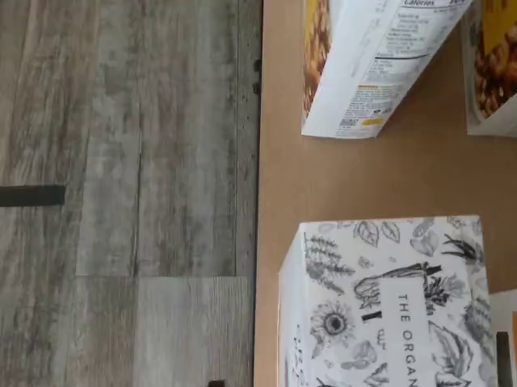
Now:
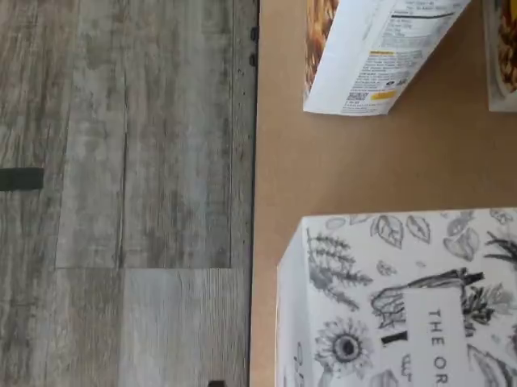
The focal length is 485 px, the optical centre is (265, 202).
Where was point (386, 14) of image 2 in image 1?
[371, 56]
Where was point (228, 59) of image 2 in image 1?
[233, 87]
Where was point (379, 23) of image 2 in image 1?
[365, 63]
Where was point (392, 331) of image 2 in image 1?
[369, 311]
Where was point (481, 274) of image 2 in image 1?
[439, 267]
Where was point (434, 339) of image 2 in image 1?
[402, 317]
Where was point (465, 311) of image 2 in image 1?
[427, 295]
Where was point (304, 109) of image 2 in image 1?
[302, 133]
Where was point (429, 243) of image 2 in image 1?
[399, 243]
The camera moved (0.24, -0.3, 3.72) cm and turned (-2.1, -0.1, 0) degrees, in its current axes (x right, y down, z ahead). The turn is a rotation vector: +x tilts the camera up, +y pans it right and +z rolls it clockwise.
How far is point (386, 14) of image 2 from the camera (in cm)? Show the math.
In image 1: (371, 56)
Lens distortion: small
With the camera's turn undone = (371, 56) rotated by (2.1, 0.1, 0) degrees = (373, 36)
Parallax in y = 36 - 14 = 22 px
Pixels from centre = 36 - 202 = -166 px
Depth = (focal length · move down - pixels from centre · move ahead) / parallax = (485 · (-0.3) - (-166) · 3.72) / 22 = (-145.5 - (-617.52)) / 22 = 472.02 / 22 = 21.5 cm
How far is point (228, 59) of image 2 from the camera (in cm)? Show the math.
In image 1: (233, 87)
Lens distortion: small
With the camera's turn undone = (233, 87) rotated by (2.1, 0.1, 0) degrees = (234, 68)
Parallax in y = 68 - 59 = 9 px, too small to triangulate
Depth ≈ 42.1 cm
